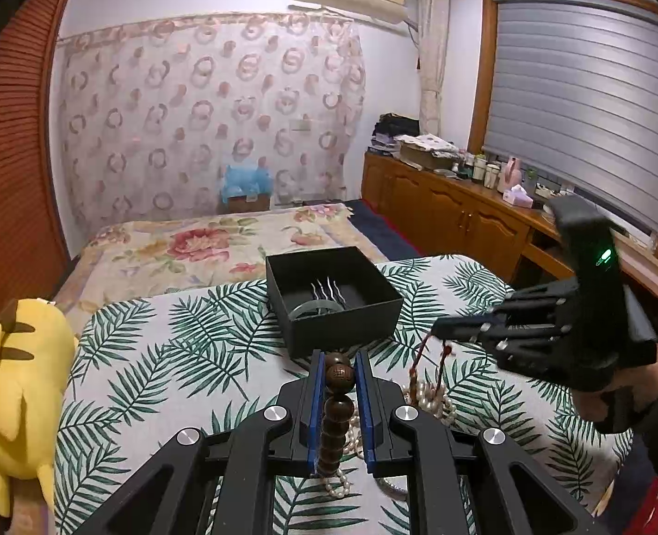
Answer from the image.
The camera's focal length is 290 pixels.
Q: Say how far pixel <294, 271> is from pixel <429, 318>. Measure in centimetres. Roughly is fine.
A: around 19 cm
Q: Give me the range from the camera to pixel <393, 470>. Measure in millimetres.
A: around 62 mm
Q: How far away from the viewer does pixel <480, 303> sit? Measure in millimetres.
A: around 401 mm
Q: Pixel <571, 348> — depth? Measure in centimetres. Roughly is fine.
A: around 12 cm
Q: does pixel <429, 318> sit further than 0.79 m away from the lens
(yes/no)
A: no
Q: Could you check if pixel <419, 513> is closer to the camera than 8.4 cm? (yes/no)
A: yes
